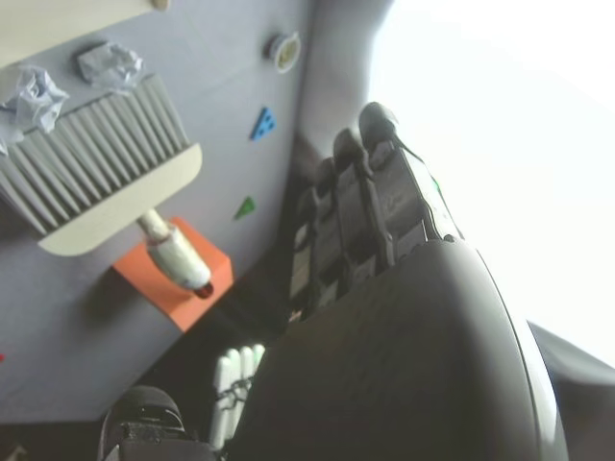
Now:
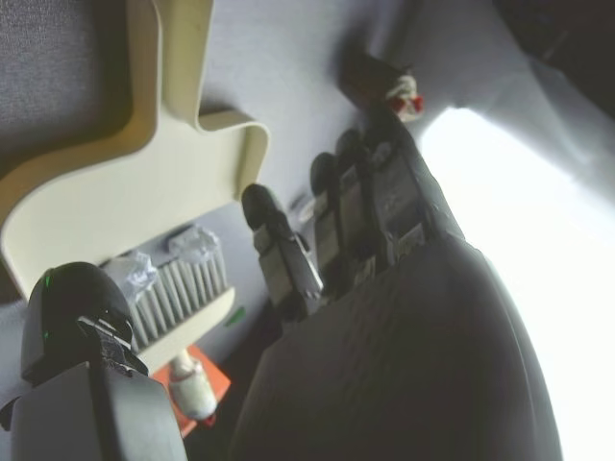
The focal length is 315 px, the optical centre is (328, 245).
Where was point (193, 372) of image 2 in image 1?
[170, 236]
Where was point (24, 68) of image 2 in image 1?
out of view
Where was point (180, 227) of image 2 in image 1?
[86, 42]
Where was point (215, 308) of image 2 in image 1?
[180, 169]
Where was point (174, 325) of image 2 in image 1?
[128, 179]
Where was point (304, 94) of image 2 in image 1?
out of view
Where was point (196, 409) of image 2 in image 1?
[186, 278]
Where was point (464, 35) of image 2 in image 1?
out of view
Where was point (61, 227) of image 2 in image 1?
out of view
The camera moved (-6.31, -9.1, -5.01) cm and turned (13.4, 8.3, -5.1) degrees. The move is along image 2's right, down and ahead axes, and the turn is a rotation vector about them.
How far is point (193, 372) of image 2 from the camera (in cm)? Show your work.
Match in image 1: (170, 236)
Lens distortion: small
Without the rotation = (170, 236) rotated by (-13.4, -8.3, 5.1) degrees = (103, 295)
Shift in x = 103 - 193 = -90 px
Pixels from centre = 103 - 328 = -225 px
Depth = (focal length * move right - pixels from centre * move ahead) / shift = (315 * (-6.31) - (-225) * (-5.01)) / (-90) = (-1987.65 - 1127.25) / (-90) = -3114.9 / (-90) = 34.6 cm
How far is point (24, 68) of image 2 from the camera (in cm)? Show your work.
Match in image 1: out of view, so can't triangulate
Depth: about 11.5 cm
